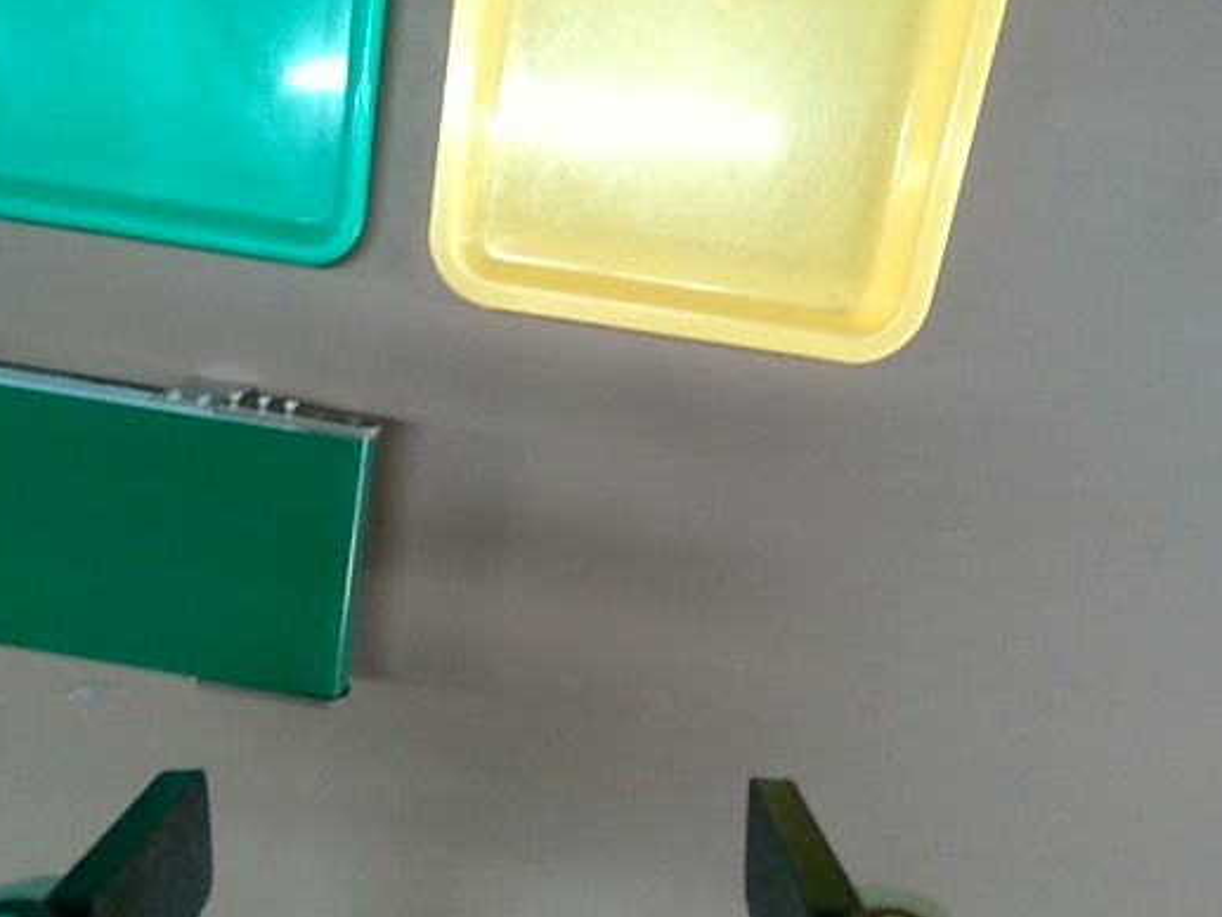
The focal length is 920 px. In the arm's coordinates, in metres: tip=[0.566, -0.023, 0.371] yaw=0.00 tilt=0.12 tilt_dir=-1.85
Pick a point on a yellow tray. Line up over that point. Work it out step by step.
Yellow tray: at (717, 95)
Going straight down, the gripper lands at: (544, 418)
Gap right in the picture ≈ 0.093 m
Gap up in the picture ≈ 0.174 m
Picture right, in the arm's axes = (cos(yaw), sin(yaw)) = (cos(0.00), sin(0.00)) = (1.000, 0.000)
Picture up, in the arm's axes = (-sin(yaw), cos(yaw)) = (0.000, 1.000)
Move = gap right × picture right + gap up × picture up = 0.093 × (1.000, 0.000) + 0.174 × (0.000, 1.000) = (0.093, 0.174) m
Goal = tip + move = (0.566, -0.023) + (0.093, 0.174) = (0.659, 0.151) m
Length of the move = √(0.093² + 0.174²) = 0.197 m
Already lined up (within 0.02 m)? 0.197 ≥ 0.02, so no
